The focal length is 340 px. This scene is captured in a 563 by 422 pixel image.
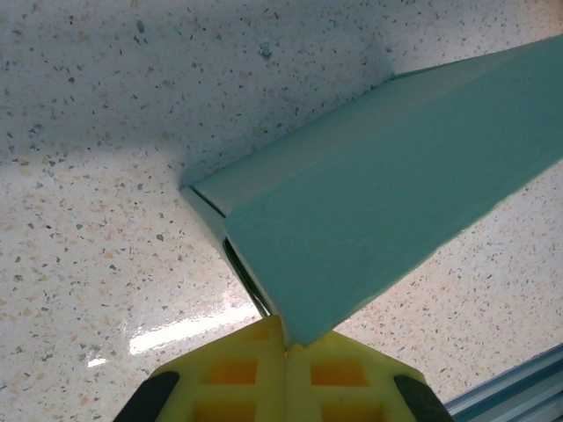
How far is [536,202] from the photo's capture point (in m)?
0.285

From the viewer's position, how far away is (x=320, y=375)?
0.237 ft

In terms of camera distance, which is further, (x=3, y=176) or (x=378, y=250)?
(x=3, y=176)

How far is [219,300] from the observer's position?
19.9 centimetres

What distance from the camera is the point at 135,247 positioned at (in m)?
0.179

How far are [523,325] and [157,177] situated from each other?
0.331m

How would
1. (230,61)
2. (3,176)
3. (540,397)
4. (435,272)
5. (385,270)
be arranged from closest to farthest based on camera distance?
(385,270)
(3,176)
(230,61)
(435,272)
(540,397)

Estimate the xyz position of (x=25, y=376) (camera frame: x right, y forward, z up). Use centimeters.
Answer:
(-12.8, 17.0, -8.3)

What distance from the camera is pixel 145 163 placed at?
0.573 feet

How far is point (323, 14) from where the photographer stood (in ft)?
0.642

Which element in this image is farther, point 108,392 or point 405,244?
point 108,392

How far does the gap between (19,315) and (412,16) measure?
27.9 cm

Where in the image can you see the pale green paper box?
(378, 185)

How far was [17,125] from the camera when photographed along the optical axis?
0.153 meters

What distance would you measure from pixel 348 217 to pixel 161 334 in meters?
0.150

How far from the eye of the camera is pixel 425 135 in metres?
0.098

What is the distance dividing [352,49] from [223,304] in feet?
0.560

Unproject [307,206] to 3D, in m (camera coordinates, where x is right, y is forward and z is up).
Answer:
(0.007, 0.089, 0.001)
